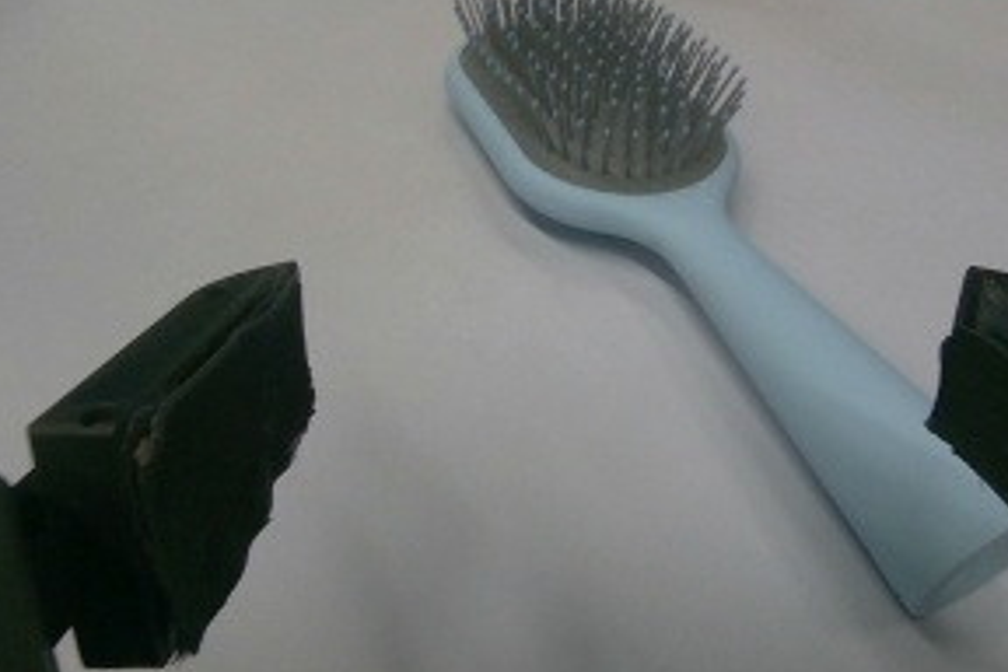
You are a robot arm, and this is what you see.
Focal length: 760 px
Operator: If a flashlight at the brush at x=593, y=96 were aimed straight at the handle at x=929, y=519, which way across the photo would its beam point, left or right?
Options: left | right
Robot: right
Operator: Is the claim 'the handle at x=929, y=519 is nearer the camera than the brush at x=593, y=96' false?
Options: no | yes
Robot: no
Operator: Leaving out the nearer of the brush at x=593, y=96 and the handle at x=929, y=519 to the camera, is the handle at x=929, y=519 the one left?
Options: yes | no
Robot: no
Operator: If a robot that mixes up left and right were told to grab the one on the left in this view, which of the handle at x=929, y=519 or the brush at x=593, y=96 would it grab?
Options: the brush | the handle
Robot: the handle
